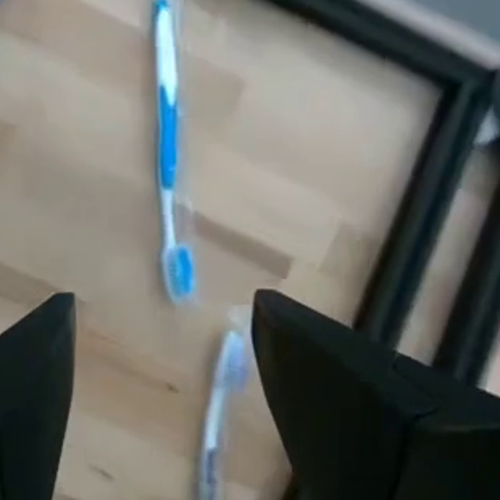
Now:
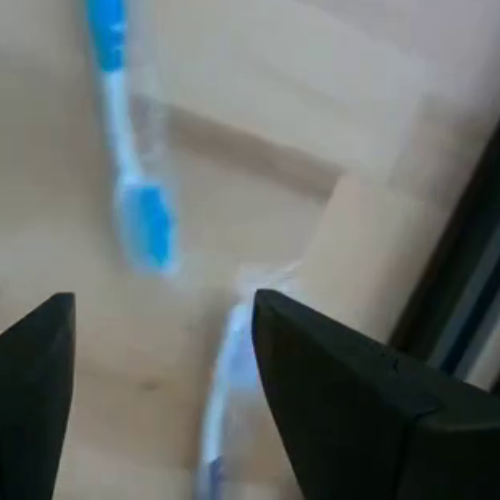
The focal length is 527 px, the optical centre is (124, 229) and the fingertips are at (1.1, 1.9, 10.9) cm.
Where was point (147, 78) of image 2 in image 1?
[185, 198]
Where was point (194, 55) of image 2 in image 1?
[210, 188]
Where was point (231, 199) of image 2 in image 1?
[228, 266]
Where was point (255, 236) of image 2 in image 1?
[242, 290]
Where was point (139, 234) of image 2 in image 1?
[175, 278]
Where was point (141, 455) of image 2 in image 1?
[161, 443]
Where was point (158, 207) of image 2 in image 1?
[187, 260]
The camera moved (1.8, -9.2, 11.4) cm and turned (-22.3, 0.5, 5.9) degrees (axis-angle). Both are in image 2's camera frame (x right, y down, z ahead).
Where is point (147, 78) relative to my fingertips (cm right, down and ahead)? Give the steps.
Same point in image 1: (185, 198)
Lens distortion: small
Without the rotation = (185, 198) rotated by (22.3, -0.5, -5.9) degrees = (171, -31)
Disparity in y = -31 − 78 = -109 px
Pixels from centre = -31 − 229 = -260 px
Depth = (focal length × move down − pixels from centre × move ahead) / disparity = (527 × (-9.2) − (-260) × 11.4) / (-109) = (-4848.4 − (-2964)) / (-109) = -1884.4 / (-109) = 17.3 cm
Right of the camera = (x − centre x) × depth / focal length = (147 − 124) × 17.3 / 527 = 0.8 cm
Down from the camera = (y − centre y) × depth / focal length = (78 − 229) × 17.3 / 527 = -5.0 cm
From the fingertips = (right, down, depth) − fingertips = (0.8, -5.0, 17.3) − (1.1, 1.9, 10.9) = (-0.3, -6.9, 6.4) cm
Between the fingers? no
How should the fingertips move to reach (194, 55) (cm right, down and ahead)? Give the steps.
Same point in image 1: (210, 188)
Lens distortion: small
Without the rotation = (210, 188) rotated by (22.3, -0.5, -5.9) degrees = (199, -46)
Disparity in y = -46 − 55 = -101 px
Pixels from centre = -46 − 229 = -275 px
Depth = (focal length × move down − pixels from centre × move ahead) / disparity = (527 × (-9.2) − (-275) × 11.4) / (-101) = (-4848.4 − (-3135)) / (-101) = -1713.4 / (-101) = 17.0 cm
Right of the camera = (x − centre x) × depth / focal length = (194 − 124) × 17.0 / 527 = 2.3 cm
Down from the camera = (y − centre y) × depth / focal length = (55 − 229) × 17.0 / 527 = -5.6 cm
From the fingertips = (right, down, depth) − fingertips = (2.3, -5.6, 17.0) − (1.1, 1.9, 10.9) = (1.2, -7.5, 6.1) cm
Between the fingers? no
